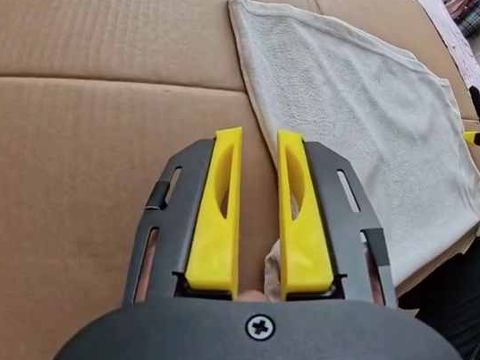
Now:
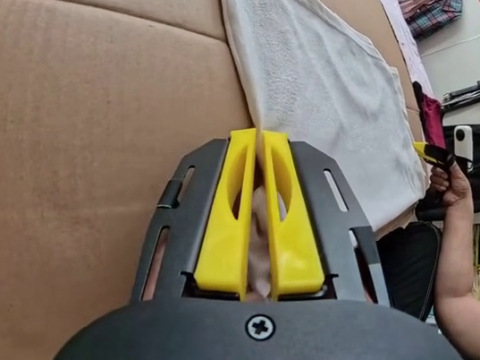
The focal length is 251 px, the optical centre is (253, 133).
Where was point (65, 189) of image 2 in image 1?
[99, 242]
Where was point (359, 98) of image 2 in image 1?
[403, 121]
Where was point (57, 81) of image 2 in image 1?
[88, 153]
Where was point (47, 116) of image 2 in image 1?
[82, 183]
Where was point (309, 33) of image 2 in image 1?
[338, 64]
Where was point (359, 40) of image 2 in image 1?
[399, 57]
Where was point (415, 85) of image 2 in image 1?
[471, 91]
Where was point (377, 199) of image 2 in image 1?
[430, 227]
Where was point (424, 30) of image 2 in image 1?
[475, 27]
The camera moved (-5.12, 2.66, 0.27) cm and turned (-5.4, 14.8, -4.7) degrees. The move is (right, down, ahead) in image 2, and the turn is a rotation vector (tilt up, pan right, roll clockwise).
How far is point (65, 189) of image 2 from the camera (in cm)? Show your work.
Match in image 1: (99, 242)
Lens distortion: too large to triangulate
Depth by eye ≈ 14.9 cm
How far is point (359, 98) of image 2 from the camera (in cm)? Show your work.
Match in image 1: (403, 121)
Lens distortion: too large to triangulate
Depth by eye ≈ 53.1 cm
